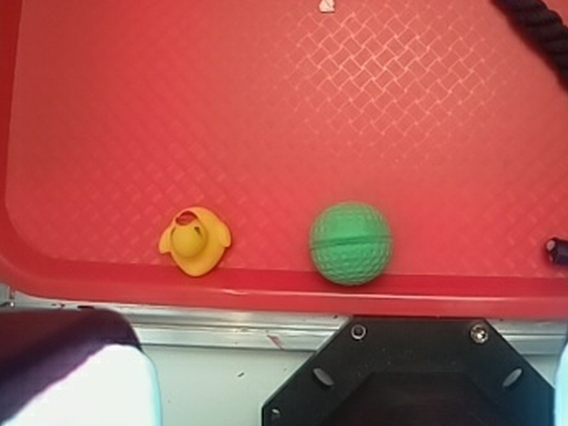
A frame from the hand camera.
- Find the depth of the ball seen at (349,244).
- 263 millimetres
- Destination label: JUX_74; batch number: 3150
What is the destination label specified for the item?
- JUX_74
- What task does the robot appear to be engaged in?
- The robot appears to be positioned over a red tray to pick up or place small objects.
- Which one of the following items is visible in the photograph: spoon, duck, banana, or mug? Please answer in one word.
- Duck
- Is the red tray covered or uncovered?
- The red tray is uncovered.
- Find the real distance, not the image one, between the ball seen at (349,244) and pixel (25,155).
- 189 millimetres
